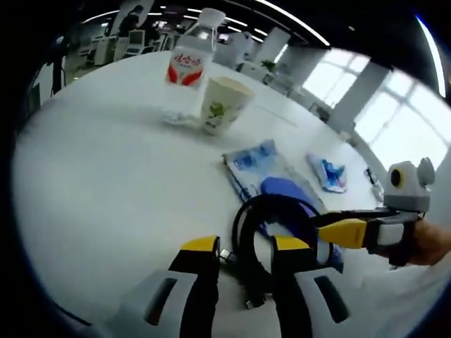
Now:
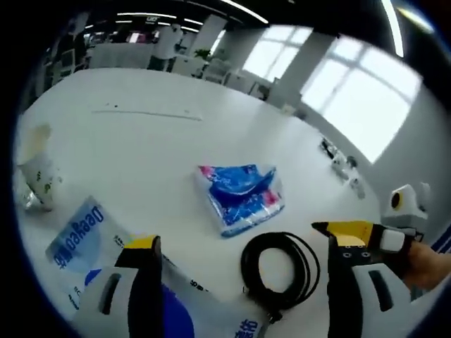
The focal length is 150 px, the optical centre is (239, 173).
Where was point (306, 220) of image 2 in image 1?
[355, 206]
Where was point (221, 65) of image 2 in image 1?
[286, 80]
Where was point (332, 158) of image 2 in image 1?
[373, 183]
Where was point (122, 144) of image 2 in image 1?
[259, 123]
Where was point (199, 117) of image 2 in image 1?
[294, 124]
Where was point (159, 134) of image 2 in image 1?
[278, 126]
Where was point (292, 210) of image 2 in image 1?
[349, 197]
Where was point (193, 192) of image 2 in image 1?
[306, 165]
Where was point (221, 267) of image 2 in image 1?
[324, 203]
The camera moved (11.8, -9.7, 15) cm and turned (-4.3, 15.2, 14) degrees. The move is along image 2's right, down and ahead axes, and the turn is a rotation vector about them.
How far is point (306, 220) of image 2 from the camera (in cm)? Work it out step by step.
In image 1: (355, 206)
Lens distortion: too large to triangulate
Depth by eye ≈ 26.3 cm
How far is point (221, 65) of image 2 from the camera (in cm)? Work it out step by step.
In image 1: (286, 80)
Lens distortion: too large to triangulate
Depth by eye ≈ 240.8 cm
